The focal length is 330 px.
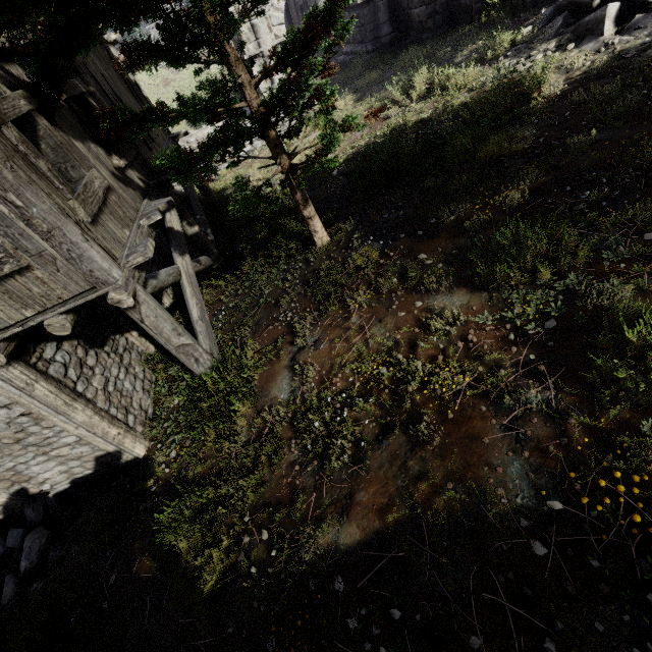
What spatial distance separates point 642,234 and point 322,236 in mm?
5539

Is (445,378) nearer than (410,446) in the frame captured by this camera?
No

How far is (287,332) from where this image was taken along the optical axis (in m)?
6.50

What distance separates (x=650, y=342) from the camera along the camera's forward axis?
3277 millimetres

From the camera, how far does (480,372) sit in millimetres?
4133

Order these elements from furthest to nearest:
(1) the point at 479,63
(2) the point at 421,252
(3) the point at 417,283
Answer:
(1) the point at 479,63, (2) the point at 421,252, (3) the point at 417,283

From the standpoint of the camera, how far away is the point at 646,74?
5.88 meters

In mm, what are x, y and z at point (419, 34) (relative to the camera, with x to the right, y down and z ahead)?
(4086, -12793, 14289)

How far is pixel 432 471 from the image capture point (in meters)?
3.58

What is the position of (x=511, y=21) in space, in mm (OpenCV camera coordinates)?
(6024, -9853, 10562)

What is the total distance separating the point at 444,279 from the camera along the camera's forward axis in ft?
16.3

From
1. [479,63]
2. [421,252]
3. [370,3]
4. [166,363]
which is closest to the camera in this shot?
[421,252]

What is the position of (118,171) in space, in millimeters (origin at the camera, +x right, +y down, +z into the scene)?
(-3930, -2926, 6180)

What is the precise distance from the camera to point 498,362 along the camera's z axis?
13.4ft

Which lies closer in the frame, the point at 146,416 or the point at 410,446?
the point at 410,446

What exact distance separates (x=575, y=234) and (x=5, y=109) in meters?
7.25

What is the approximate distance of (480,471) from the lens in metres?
3.39

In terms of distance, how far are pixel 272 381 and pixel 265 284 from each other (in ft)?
10.5

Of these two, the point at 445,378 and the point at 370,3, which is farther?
the point at 370,3

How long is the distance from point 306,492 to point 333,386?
5.04 feet

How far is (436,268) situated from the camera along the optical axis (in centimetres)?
527

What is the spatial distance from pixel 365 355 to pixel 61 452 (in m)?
5.83

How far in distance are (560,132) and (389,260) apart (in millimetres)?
3976
